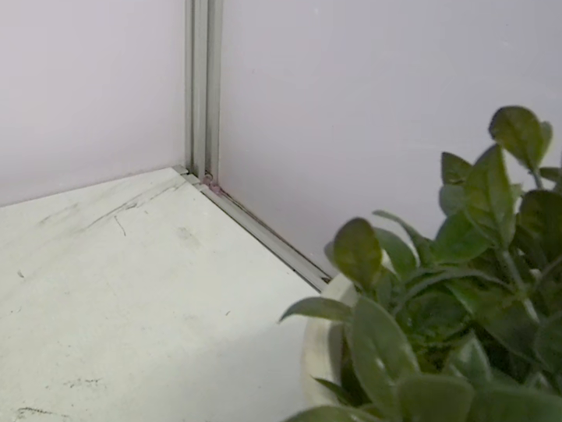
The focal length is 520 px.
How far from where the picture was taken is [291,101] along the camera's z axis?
53.0 cm

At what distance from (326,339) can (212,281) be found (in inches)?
10.59

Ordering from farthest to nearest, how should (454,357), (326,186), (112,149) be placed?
(112,149), (326,186), (454,357)

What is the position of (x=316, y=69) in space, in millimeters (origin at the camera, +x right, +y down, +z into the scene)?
(27, -120, 498)

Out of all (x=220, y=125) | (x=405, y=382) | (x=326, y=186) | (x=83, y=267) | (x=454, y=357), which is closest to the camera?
(x=405, y=382)

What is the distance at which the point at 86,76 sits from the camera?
541 mm

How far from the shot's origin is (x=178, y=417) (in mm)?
325

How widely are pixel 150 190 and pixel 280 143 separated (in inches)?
5.63

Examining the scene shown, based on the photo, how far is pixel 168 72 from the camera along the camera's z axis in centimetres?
60.4

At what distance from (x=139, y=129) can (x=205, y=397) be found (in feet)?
1.167

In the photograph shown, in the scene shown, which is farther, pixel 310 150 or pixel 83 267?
pixel 310 150

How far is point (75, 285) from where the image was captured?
41.1 cm

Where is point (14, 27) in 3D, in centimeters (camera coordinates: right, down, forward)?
(-26.2, -17.3, 47.0)

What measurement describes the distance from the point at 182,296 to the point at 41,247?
14.3 centimetres

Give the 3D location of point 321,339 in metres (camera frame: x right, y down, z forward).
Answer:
(0.011, 0.038, 0.184)

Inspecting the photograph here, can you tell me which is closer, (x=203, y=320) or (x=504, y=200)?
(x=504, y=200)

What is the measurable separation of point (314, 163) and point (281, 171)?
0.168 ft

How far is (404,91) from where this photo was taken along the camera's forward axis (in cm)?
43.6

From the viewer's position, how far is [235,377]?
0.361 meters

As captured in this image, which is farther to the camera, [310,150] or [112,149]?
[112,149]

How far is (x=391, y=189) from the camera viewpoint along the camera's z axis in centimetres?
46.9

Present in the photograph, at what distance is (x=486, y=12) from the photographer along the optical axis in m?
0.377
